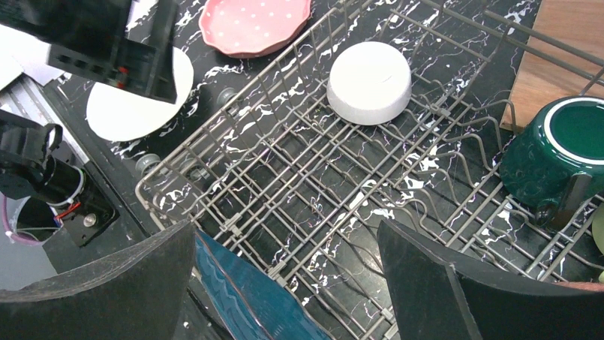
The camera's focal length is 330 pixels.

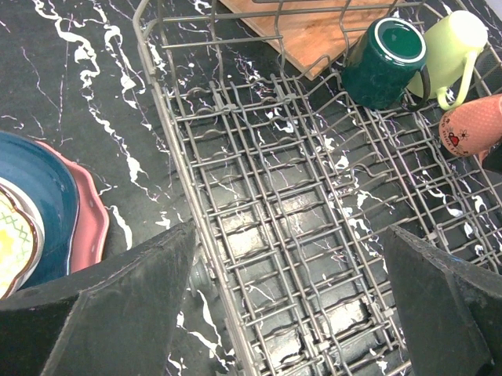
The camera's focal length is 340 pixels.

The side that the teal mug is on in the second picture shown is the right.
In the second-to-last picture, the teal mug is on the right.
